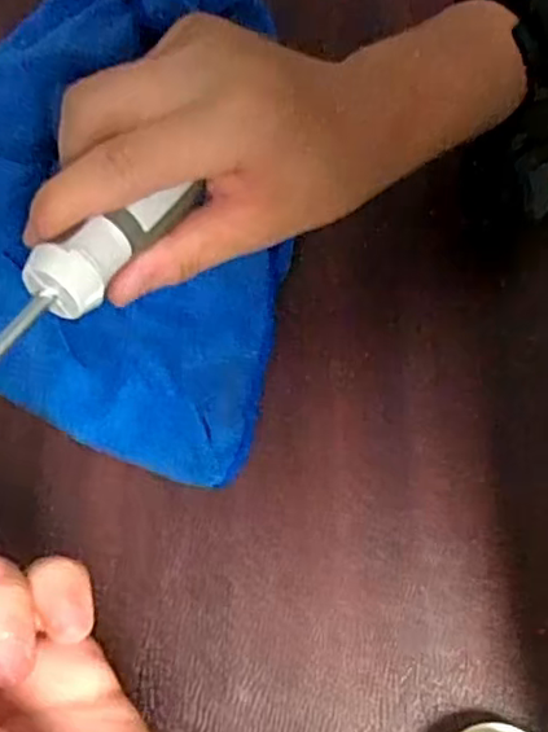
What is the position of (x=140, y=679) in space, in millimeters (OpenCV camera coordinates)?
(-55, 130, 324)

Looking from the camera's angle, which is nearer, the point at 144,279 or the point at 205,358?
the point at 144,279

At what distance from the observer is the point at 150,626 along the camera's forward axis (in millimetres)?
330

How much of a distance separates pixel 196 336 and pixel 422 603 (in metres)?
0.154

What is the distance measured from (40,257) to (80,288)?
0.046ft

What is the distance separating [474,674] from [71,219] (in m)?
0.235

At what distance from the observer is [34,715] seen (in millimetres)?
191

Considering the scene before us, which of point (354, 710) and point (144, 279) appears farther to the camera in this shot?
point (354, 710)

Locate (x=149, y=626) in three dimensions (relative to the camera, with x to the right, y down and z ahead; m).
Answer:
(-0.053, 0.110, 0.330)

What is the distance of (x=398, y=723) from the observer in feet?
1.010

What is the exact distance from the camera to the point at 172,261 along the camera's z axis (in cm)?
24.8

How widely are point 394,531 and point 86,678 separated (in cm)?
17.0

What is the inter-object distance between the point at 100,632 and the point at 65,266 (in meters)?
0.179

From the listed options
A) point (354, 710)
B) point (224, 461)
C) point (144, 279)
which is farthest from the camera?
point (224, 461)

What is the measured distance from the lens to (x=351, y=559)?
0.332m

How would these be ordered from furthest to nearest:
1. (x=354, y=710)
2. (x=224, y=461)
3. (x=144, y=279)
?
(x=224, y=461) > (x=354, y=710) > (x=144, y=279)

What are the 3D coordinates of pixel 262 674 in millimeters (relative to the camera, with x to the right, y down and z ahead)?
(-5, 127, 320)

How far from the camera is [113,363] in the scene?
351mm

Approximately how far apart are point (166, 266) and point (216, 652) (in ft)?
0.560

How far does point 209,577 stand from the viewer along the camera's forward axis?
1.098 feet

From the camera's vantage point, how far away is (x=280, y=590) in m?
0.331

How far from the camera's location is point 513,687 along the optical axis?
0.312 meters
